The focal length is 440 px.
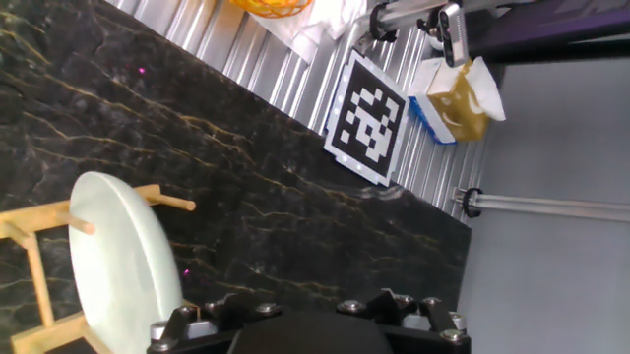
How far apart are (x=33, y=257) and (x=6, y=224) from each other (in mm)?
41

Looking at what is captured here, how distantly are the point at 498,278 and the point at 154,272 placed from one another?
95.6 centimetres

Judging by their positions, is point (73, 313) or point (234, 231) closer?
point (73, 313)

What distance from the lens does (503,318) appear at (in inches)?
40.54

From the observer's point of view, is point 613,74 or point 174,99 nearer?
point 174,99

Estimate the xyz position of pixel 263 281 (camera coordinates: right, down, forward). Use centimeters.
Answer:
(-7.4, 14.8, 60.4)

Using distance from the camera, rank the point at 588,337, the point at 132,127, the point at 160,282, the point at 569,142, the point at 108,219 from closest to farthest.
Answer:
the point at 160,282 < the point at 108,219 < the point at 132,127 < the point at 588,337 < the point at 569,142

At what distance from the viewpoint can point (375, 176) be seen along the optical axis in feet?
2.48

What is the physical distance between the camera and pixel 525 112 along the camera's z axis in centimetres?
121.2

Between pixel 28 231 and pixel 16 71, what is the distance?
146 millimetres

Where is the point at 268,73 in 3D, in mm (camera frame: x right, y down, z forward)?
(-67, -135, 602)

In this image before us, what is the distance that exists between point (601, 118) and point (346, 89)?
2.414ft

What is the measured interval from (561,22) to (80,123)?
76.4 cm

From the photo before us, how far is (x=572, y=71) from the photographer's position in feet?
3.85

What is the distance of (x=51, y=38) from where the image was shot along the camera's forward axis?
1.388ft

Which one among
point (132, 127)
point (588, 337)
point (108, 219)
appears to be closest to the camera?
point (108, 219)

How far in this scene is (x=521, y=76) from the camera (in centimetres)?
126.8

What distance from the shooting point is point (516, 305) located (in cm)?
102.1

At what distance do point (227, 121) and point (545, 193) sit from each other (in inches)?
33.84

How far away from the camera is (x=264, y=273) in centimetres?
60.5

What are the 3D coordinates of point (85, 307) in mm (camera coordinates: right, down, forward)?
(-224, 129, 429)

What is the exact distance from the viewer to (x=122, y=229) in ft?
1.20
